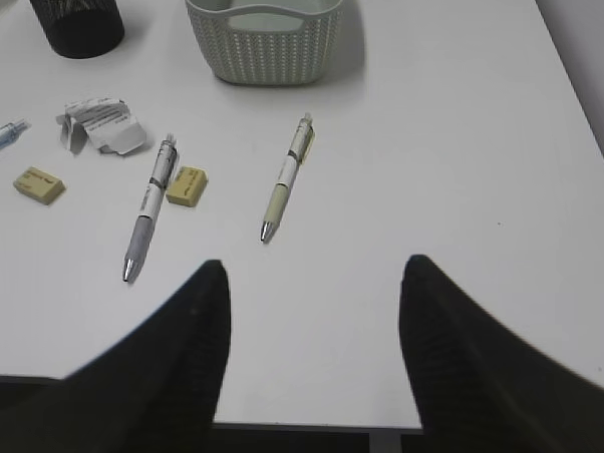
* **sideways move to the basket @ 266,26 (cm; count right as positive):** -4.1
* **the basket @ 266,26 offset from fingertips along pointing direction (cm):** 38.5
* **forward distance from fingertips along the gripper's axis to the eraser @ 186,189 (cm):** 27.0
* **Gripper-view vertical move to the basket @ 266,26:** up
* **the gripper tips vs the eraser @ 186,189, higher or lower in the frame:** lower
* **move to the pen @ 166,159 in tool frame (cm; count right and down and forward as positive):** (-12.5, 7.5, 30.1)
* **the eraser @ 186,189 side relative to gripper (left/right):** left
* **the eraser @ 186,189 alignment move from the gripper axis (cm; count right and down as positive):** (-10.3, 9.0)
